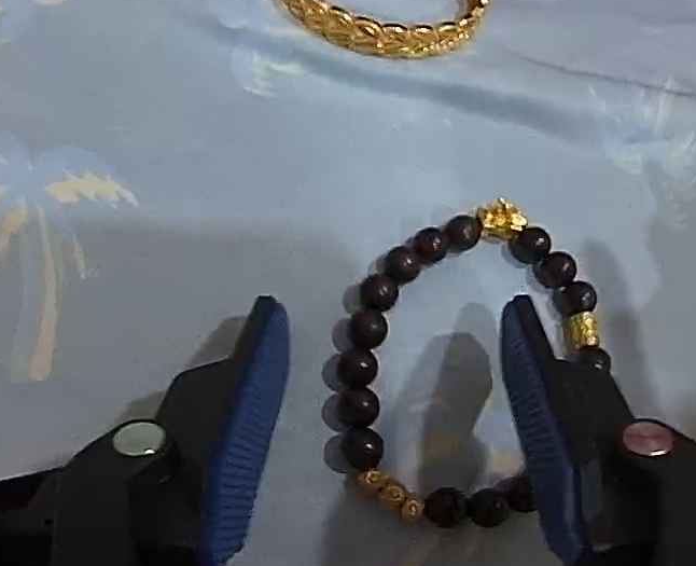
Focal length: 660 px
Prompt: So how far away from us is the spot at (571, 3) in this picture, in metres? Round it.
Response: about 0.18 metres

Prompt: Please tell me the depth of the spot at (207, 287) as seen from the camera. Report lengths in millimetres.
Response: about 135 millimetres

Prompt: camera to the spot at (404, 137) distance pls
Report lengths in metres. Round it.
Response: about 0.15 metres

